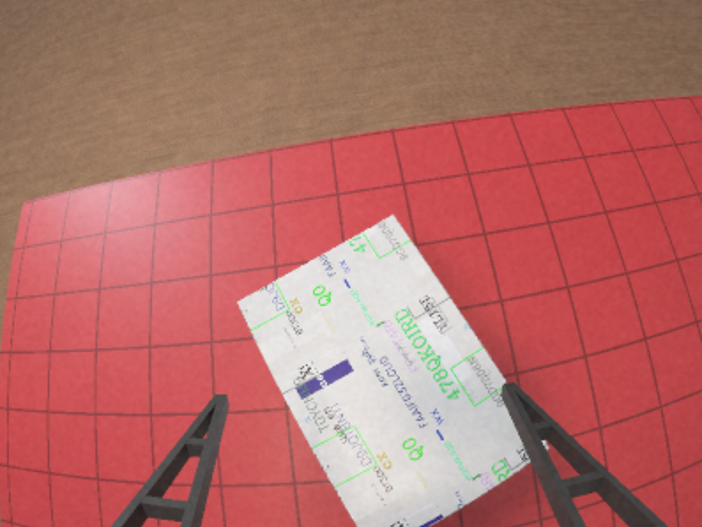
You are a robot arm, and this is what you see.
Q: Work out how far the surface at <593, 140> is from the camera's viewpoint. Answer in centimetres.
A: 32.2
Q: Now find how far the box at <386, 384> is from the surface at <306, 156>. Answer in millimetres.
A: 183
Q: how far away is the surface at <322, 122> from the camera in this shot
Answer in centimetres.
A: 132.3
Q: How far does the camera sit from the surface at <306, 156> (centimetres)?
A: 34.3
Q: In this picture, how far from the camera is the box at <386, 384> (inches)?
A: 10.0
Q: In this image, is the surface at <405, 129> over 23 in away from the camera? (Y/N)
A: N
